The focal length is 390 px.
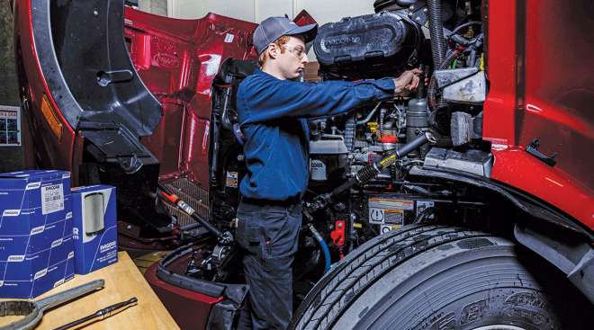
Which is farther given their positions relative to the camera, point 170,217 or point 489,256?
point 170,217

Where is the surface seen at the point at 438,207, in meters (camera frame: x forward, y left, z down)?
(1.61, -0.58, 0.17)

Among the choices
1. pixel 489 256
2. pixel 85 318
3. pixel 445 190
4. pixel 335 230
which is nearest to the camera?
pixel 85 318

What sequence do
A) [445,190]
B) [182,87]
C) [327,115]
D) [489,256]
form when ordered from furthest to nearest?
[182,87] → [445,190] → [327,115] → [489,256]

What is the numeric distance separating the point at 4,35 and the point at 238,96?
2.93 metres

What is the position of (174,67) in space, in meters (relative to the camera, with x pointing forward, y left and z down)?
(3.67, 1.15, -0.91)

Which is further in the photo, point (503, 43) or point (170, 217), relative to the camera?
point (170, 217)

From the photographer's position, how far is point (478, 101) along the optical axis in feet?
3.99

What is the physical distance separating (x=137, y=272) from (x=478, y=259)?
1125 mm

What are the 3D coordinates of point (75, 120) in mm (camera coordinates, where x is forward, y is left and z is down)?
(1947, 1103, -219)

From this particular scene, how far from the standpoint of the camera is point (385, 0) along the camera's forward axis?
253 centimetres

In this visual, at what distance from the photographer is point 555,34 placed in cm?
106

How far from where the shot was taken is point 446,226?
1418mm

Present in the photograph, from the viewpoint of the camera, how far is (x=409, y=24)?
220 cm

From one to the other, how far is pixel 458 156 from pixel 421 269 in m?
0.38

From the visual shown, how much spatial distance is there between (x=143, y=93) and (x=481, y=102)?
6.64ft

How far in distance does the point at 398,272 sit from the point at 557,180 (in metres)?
0.51

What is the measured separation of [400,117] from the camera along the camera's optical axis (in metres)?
2.38

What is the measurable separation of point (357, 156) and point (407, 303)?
1.40 m

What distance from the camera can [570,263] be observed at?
103 centimetres

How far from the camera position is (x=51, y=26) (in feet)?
6.64

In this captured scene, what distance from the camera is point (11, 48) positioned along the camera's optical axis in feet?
11.5

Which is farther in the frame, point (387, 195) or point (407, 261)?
point (387, 195)
